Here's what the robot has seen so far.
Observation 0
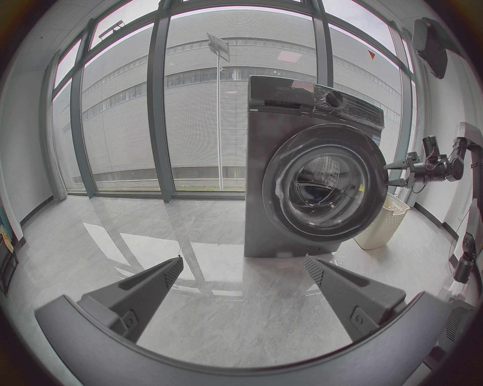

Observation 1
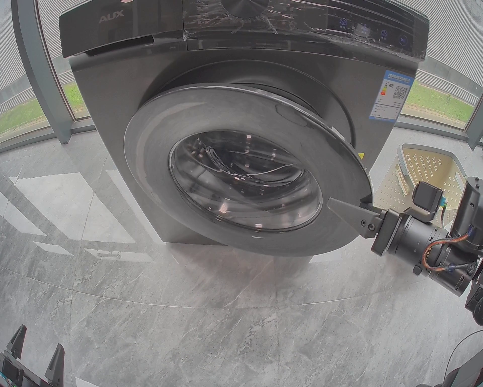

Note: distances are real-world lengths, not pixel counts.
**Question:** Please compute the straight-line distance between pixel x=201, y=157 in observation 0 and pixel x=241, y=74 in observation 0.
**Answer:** Somewhere around 81.9 centimetres.

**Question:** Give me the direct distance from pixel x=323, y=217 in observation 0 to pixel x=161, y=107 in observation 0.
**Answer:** 146.1 centimetres or so.

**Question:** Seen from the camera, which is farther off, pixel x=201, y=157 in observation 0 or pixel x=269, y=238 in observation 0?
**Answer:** pixel x=201, y=157 in observation 0

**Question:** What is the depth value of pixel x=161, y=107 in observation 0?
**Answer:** 92.9 centimetres or so.

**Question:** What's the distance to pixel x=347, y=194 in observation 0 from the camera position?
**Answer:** That's 49.5 centimetres.

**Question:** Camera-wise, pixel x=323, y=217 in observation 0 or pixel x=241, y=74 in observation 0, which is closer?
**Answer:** It's pixel x=323, y=217 in observation 0.

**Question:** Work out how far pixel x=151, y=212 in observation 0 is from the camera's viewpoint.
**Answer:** Estimated at 107.0 centimetres.

